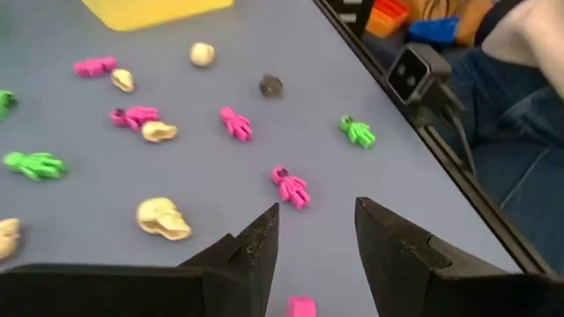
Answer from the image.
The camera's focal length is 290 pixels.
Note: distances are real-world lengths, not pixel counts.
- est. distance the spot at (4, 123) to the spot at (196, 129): 145 millimeters
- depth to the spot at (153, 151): 221 millimeters
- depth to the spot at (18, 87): 245 millimeters
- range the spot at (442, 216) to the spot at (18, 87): 369 millimeters
